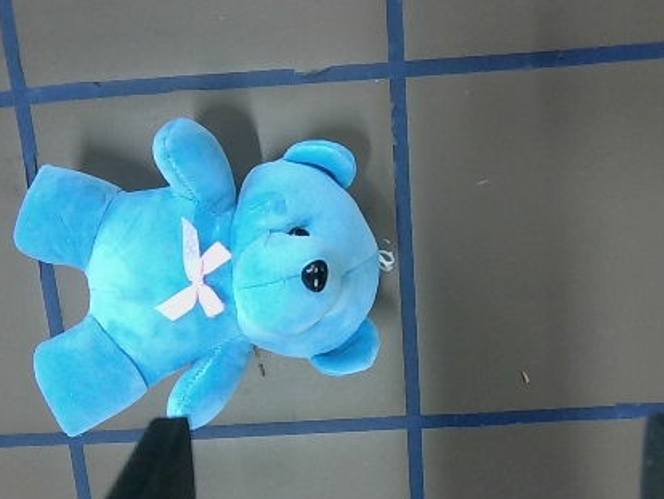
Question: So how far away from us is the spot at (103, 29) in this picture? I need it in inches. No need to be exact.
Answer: ~18 inches.

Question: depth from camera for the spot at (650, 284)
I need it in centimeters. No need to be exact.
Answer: ~47 centimeters.

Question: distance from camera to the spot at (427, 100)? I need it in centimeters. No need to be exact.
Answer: ~46 centimeters.

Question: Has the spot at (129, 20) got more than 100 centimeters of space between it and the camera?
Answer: No.

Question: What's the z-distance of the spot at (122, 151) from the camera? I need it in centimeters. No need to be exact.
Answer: ~48 centimeters.

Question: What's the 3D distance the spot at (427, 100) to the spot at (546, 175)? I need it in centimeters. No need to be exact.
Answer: ~9 centimeters.

